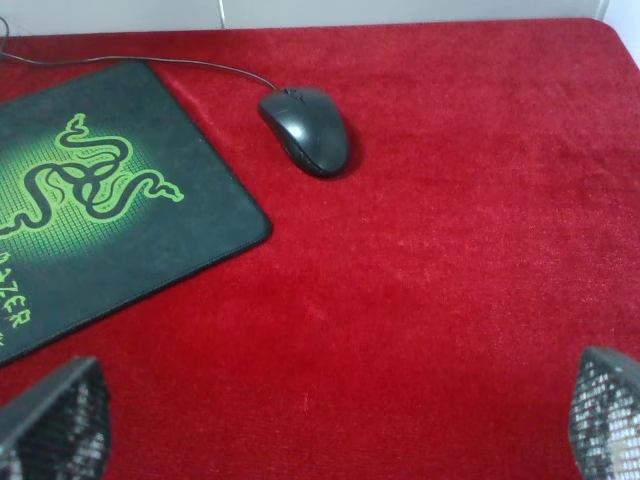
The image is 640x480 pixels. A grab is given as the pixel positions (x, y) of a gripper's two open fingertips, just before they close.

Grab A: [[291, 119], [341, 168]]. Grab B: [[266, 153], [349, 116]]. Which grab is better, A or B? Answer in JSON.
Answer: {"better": "B", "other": "finger_hits_object"}

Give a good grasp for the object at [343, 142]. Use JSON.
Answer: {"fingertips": [[269, 149], [347, 119]]}

